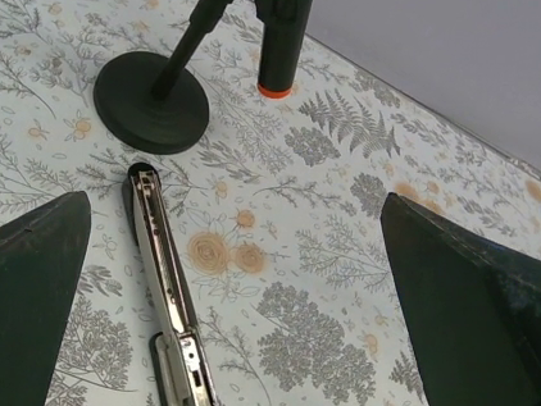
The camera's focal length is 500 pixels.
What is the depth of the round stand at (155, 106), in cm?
46.6
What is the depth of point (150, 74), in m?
0.49
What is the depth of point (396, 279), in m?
0.14
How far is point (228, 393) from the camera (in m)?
0.38
